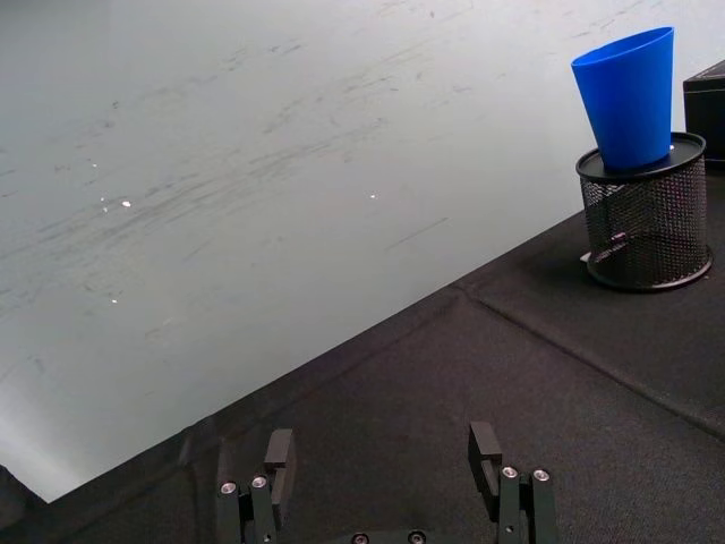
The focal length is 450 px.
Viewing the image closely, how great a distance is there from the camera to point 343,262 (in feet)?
2.346

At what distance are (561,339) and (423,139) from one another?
0.442 meters

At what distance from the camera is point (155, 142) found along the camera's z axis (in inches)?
23.04

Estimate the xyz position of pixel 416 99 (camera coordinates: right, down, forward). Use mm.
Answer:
(78, -250, 672)

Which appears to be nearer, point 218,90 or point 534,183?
point 218,90

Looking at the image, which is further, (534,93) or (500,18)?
(534,93)

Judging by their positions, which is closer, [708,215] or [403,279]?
[708,215]

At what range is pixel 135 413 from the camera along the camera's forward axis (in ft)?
2.254

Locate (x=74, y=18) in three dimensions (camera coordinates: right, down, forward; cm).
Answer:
(-34.3, -29.1, 52.2)

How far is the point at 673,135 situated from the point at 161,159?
22.41 inches

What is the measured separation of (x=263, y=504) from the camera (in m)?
0.137

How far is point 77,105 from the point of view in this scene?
54.8 centimetres

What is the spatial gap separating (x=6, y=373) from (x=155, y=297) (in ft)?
0.730

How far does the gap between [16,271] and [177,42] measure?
0.365m

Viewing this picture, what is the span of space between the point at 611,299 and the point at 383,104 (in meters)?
0.439

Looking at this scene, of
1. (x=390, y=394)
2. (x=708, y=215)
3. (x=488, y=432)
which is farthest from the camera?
(x=708, y=215)

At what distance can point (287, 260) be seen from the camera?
68.6cm

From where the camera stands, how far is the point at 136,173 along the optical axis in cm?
59.0

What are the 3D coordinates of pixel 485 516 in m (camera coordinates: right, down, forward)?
(0.065, 0.134, 0.237)

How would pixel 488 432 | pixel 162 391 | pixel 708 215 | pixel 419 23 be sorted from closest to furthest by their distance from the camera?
pixel 488 432 → pixel 708 215 → pixel 419 23 → pixel 162 391

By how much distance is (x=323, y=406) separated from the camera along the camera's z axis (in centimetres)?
36.9

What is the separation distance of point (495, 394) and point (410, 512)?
0.325ft

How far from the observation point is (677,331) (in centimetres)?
29.7
